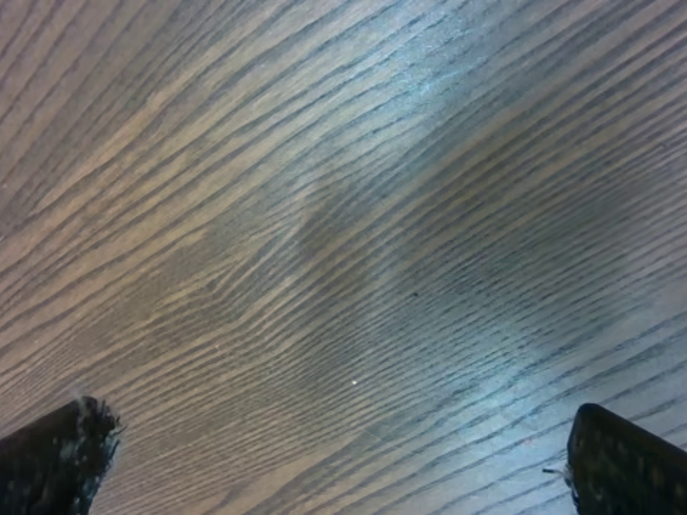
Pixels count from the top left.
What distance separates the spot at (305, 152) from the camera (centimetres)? 17.6 cm
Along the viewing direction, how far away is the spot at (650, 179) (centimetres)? 15.1 cm
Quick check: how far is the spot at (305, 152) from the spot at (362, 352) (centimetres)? 8.5 cm
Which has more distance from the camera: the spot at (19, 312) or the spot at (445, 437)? The spot at (19, 312)
